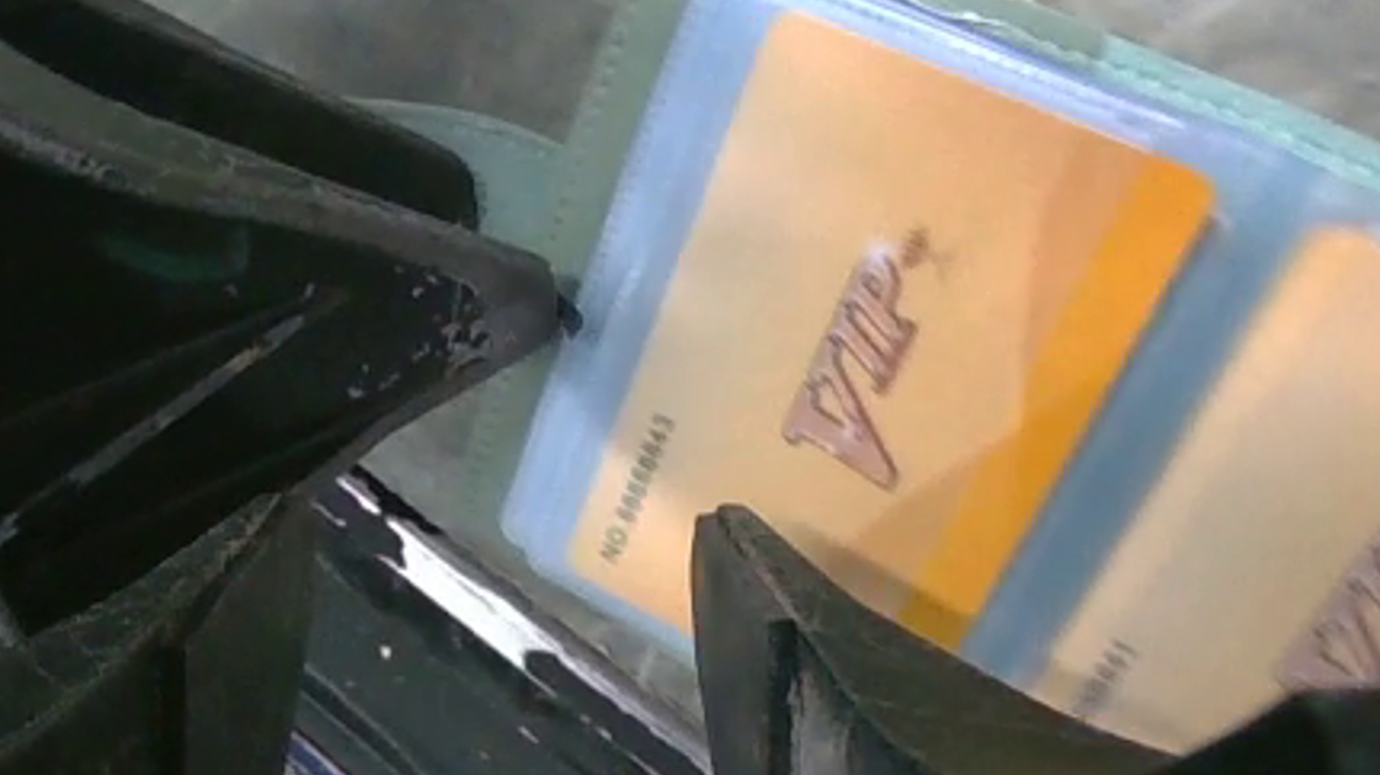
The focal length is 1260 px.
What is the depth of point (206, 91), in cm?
15.7
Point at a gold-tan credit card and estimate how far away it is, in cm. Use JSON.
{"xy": [1339, 526], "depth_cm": 14.1}
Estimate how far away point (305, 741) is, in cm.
24.8
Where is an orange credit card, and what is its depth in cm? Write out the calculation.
Pixel: (926, 267)
Edges: (667, 290), (1071, 451)
Apparent size = √((1071 - 667)² + (451 - 290)²) = 435 px
Actual size ≈ 5.5 cm
Depth = focal length · actual size / apparent size = 1260 · 5.5 / 435 = 15.9 cm
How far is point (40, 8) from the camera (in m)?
0.142
